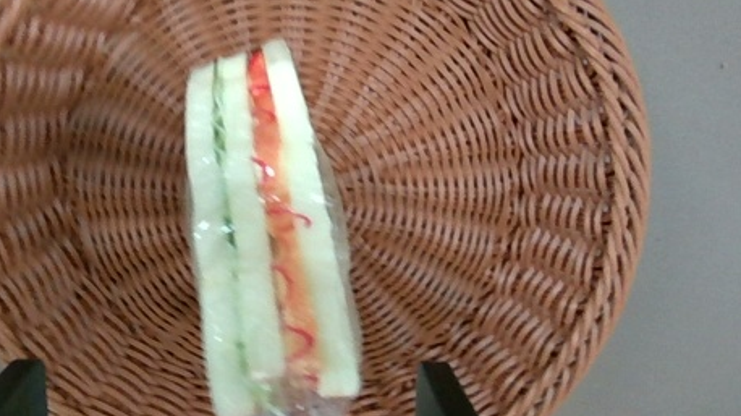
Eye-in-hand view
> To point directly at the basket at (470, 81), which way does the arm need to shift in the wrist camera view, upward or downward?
up
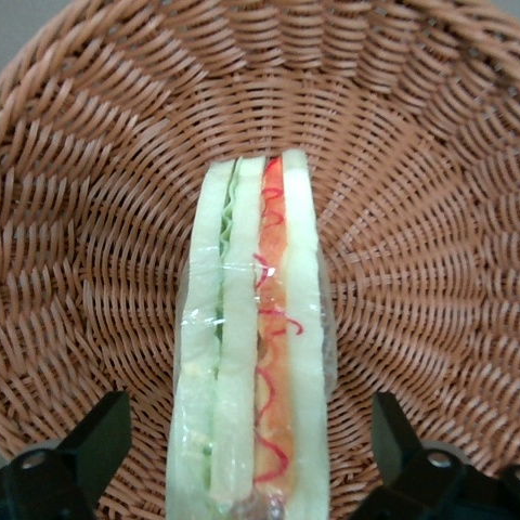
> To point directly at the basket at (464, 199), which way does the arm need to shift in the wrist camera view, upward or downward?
up
